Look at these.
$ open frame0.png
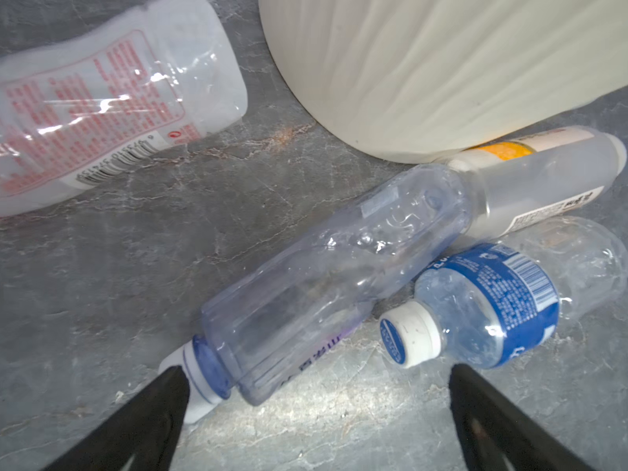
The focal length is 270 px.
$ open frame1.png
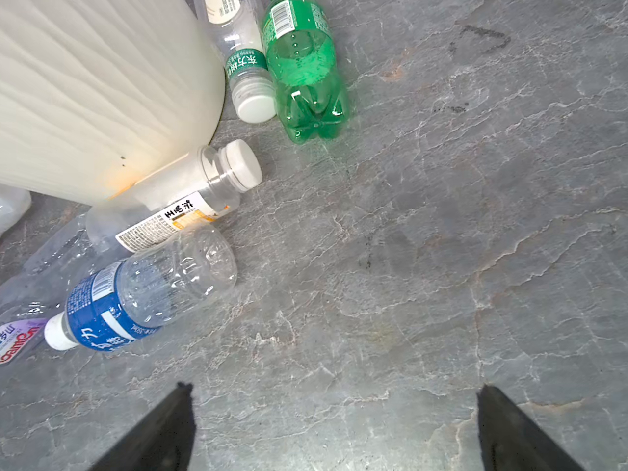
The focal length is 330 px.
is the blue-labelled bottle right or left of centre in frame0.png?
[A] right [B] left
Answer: A
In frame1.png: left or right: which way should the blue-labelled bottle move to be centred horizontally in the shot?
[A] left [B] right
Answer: B
